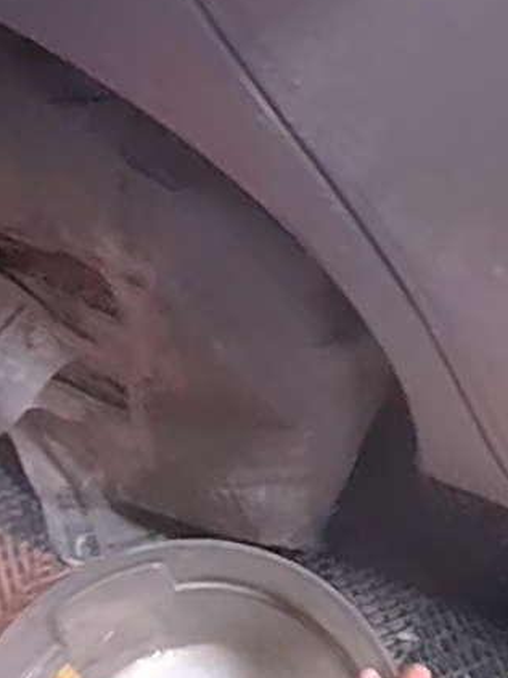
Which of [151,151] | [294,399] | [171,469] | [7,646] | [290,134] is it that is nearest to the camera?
[290,134]

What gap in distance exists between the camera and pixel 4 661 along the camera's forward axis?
2.052 feet

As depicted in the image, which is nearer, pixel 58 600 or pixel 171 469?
pixel 58 600

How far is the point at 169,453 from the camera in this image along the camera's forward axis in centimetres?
83.4

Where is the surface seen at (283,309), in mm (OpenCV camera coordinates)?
(21, -20, 644)

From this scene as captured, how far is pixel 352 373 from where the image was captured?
0.672 metres

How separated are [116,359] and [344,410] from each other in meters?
0.191

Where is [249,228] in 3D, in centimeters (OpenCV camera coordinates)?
(-0.2, -7.1, 60.3)

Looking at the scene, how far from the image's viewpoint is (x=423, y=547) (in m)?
0.956

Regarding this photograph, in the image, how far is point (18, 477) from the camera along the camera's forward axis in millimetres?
972

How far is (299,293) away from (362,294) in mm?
44

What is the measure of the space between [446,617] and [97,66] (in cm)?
65.0

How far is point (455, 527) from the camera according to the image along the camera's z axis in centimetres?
95.9

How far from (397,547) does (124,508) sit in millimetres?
295

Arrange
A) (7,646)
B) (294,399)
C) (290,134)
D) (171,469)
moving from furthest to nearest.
(171,469) → (294,399) → (7,646) → (290,134)

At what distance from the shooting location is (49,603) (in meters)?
0.647

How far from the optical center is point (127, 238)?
1.993 feet

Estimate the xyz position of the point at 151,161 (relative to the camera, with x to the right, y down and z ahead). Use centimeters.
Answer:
(-6.1, -10.6, 56.8)

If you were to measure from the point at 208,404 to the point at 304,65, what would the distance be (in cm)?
36.6

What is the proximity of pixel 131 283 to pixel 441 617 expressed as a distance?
0.506 metres

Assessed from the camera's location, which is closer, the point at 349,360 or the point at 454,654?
the point at 349,360

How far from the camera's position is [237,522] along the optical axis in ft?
2.787

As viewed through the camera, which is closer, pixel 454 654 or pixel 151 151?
pixel 151 151
